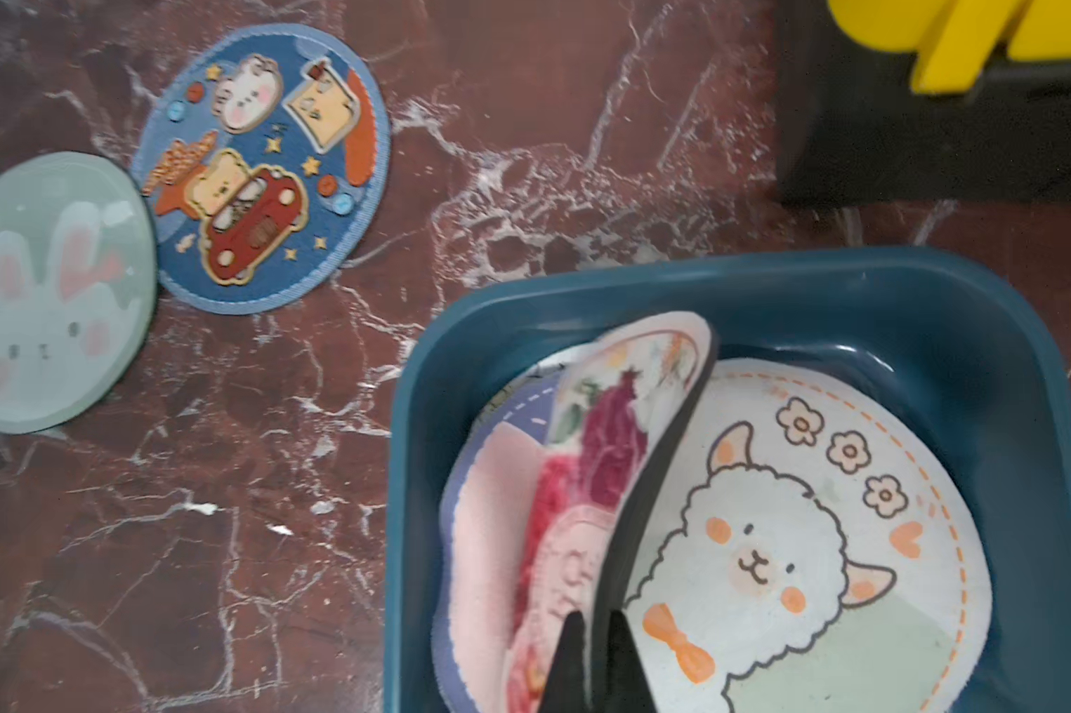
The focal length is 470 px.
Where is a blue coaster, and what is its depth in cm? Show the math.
Position in the image: (260, 165)
Endpoints: (230, 35), (300, 296)
Size in pixels = sqrt((300 - 230)^2 + (296 - 35)^2) = 270 px
True size ≈ 18.3 cm
Distance = focal length * true size / size in pixels = 470 * 18.3 / 270 = 31.9 cm
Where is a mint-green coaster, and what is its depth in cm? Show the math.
Position in the image: (44, 268)
Endpoints: (42, 156), (42, 428)
Size in pixels = 428 - 156 = 272 px
True size ≈ 17.7 cm
Distance = focal length * true size / size in pixels = 470 * 17.7 / 272 = 30.6 cm
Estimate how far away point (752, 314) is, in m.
0.215
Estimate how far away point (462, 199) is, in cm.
28.3
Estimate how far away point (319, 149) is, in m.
0.298
